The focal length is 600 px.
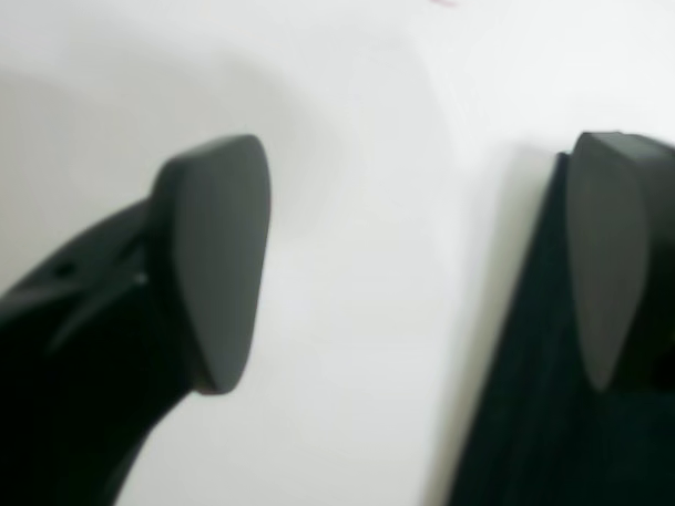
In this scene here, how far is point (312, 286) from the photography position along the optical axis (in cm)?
17.4

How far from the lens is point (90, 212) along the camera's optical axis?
187 mm

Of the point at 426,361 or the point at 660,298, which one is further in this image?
the point at 426,361

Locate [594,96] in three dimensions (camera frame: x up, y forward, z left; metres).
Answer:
(0.047, 0.168, -0.077)

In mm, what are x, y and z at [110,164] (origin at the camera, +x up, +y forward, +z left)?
(27, 189, 65)

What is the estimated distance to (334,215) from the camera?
176mm

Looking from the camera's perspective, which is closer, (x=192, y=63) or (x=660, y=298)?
(x=660, y=298)

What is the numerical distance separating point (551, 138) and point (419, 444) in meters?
0.094

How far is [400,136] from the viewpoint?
0.177 meters

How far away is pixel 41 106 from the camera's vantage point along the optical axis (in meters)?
0.195

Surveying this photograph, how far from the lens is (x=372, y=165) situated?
0.578ft

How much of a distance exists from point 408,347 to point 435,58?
0.285 ft

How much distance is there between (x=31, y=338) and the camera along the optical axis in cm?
7.2

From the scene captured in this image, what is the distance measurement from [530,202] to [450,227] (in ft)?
0.080

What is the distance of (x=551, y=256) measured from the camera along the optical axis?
162 mm

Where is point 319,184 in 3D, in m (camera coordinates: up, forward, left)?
(0.020, 0.178, 0.004)

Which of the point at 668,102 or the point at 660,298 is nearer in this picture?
the point at 660,298

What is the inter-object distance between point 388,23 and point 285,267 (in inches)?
3.19

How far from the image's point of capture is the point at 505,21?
177 millimetres

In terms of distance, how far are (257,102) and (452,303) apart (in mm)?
84

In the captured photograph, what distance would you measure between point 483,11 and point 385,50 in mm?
33
